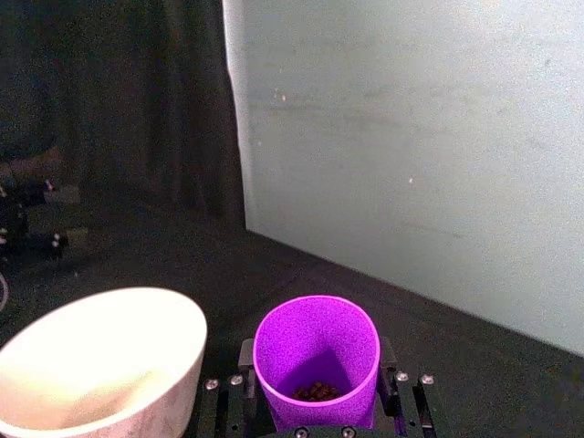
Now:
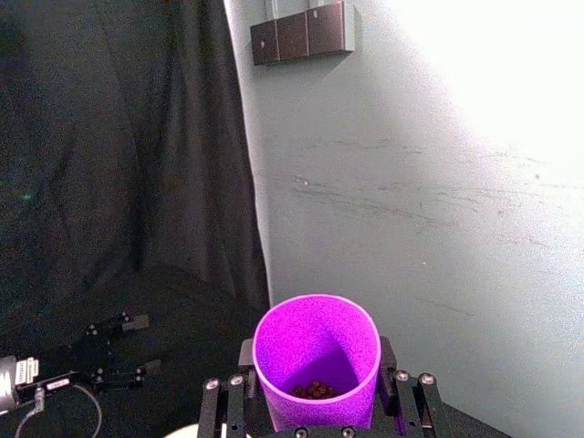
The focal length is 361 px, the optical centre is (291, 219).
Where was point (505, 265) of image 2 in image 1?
[502, 175]
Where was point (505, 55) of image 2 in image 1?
out of view
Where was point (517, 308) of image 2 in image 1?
[511, 225]
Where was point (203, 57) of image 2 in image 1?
out of view
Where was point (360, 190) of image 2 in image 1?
[344, 100]
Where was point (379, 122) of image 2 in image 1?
[368, 14]
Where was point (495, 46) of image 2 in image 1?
out of view
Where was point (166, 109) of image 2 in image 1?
out of view
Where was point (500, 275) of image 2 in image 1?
[495, 187]
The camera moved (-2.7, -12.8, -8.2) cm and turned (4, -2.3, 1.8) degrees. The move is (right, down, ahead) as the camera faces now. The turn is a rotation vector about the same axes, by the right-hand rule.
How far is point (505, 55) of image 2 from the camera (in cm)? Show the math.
In image 1: out of view, so can't triangulate
Estimated depth ≈ 56.1 cm
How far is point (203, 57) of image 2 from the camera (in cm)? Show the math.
In image 1: out of view, so can't triangulate
Estimated depth ≈ 88.6 cm
